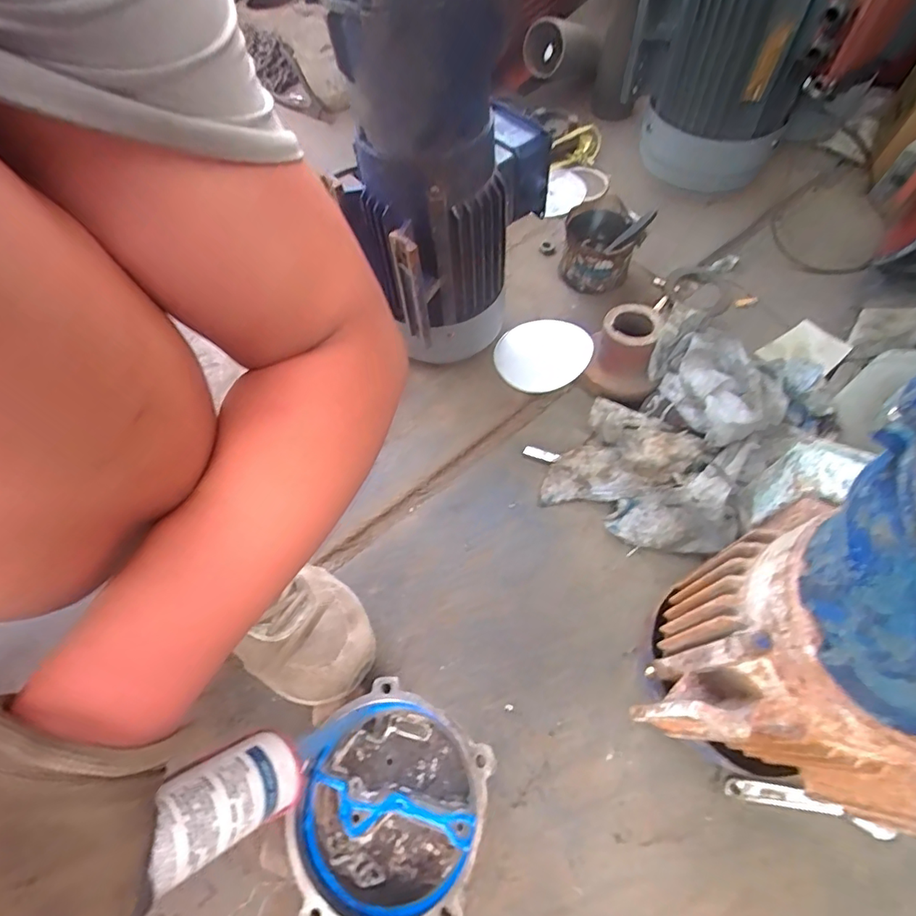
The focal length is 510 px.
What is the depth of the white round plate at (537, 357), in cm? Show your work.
Edges: (493, 355), (592, 355)
True size ≈ 13.4 cm
Apparent size = 592 − 493 = 99 px
Distance from the camera = focal length × true size ÷ apparent size = 510 × 13.4 ÷ 99 = 69.0 cm
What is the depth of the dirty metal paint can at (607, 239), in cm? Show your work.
Edges: (617, 197), (572, 289)
True size ≈ 14.7 cm
Apparent size = √((617 − 572)² + (289 − 197)²) = 102 px
Distance from the camera = focal length × true size ÷ apparent size = 510 × 14.7 ÷ 102 = 73.5 cm
